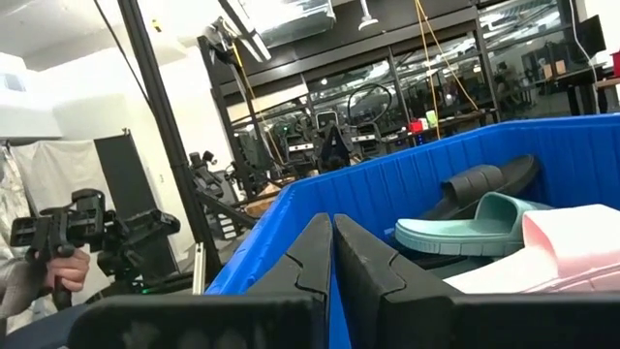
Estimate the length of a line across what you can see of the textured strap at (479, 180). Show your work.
Actual size ≈ 9.3 cm
Edge pixels: (447, 197), (500, 171)
Size in pixels = √((500 − 447)² + (197 − 171)²) = 59 px
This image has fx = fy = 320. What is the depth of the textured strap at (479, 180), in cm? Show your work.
Depth = focal length × actual size ÷ size in pixels = 320 × 9.3 ÷ 59 = 50.4 cm
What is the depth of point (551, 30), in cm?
510.7
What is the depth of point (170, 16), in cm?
359.5
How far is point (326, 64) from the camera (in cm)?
560.5
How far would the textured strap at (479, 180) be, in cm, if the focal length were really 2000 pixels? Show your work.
Depth = focal length × actual size ÷ size in pixels = 2000 × 9.3 ÷ 59 = 315.3 cm
